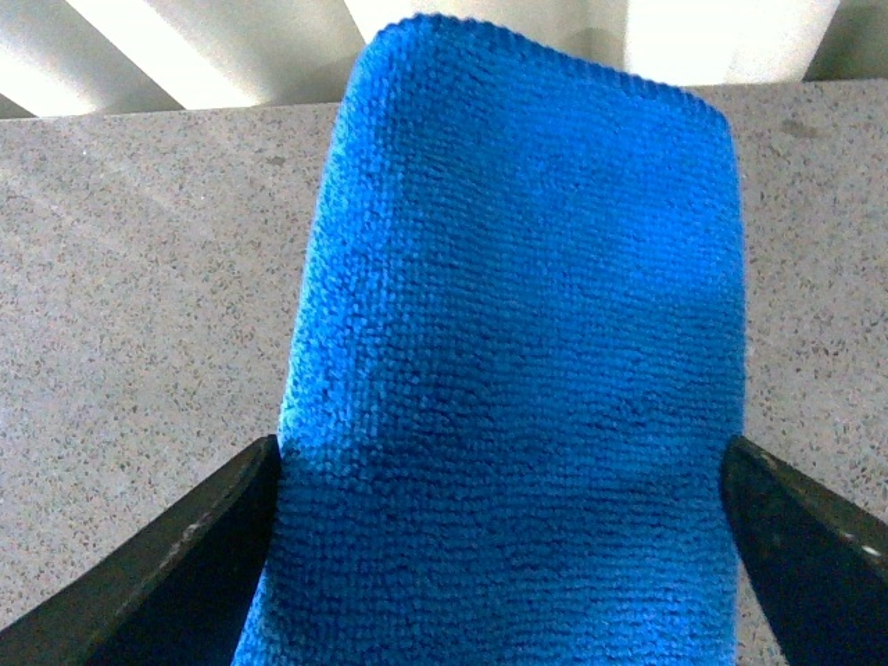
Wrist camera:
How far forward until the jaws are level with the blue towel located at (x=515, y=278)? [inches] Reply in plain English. 0.8 inches more.
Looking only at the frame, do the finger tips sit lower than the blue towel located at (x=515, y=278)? Yes.
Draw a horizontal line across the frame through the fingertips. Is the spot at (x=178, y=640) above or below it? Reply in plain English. The spot at (x=178, y=640) appears below the fingertips in the frame.
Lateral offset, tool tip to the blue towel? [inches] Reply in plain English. Roughly 0.2 inches to the right for the blue towel.
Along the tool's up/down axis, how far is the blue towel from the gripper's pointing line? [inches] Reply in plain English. About 1.1 inches up.
